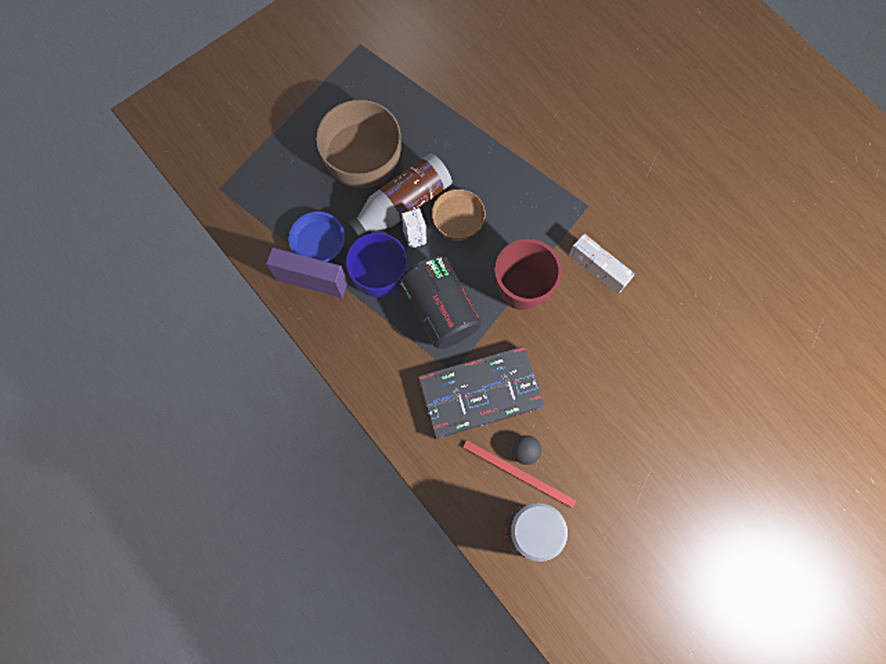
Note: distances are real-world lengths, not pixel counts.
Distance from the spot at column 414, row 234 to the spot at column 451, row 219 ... 0.080 meters
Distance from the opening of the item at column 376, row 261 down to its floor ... 0.035 meters
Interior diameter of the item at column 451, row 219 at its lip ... 0.075 meters
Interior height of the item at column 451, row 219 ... 0.016 meters
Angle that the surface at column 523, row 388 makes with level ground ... 0 deg
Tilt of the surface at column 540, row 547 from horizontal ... 0 deg
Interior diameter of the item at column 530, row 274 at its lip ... 0.080 meters
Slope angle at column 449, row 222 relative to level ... 0 deg
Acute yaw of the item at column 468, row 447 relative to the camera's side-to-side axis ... 29 deg
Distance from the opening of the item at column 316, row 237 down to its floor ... 0.014 meters
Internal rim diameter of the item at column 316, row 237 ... 0.073 meters
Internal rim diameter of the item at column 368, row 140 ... 0.117 meters
